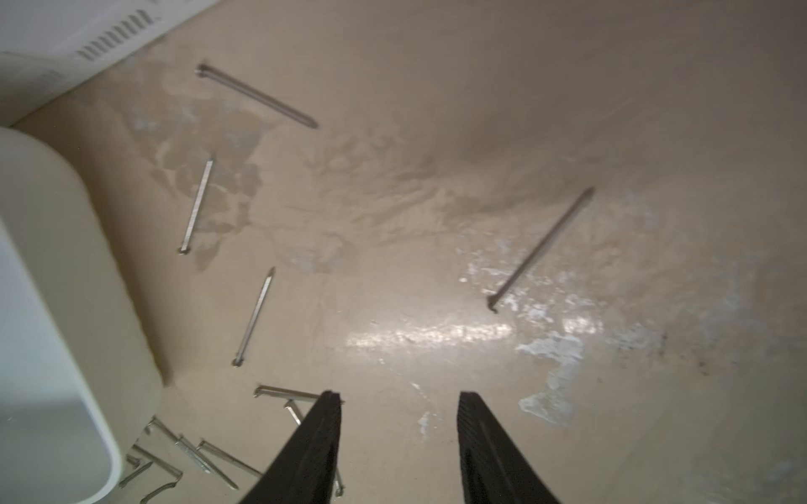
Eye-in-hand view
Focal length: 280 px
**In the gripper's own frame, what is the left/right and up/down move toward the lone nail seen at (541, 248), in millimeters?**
73 millimeters right, then 23 millimeters up

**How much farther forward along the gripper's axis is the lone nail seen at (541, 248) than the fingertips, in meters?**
approx. 0.070 meters

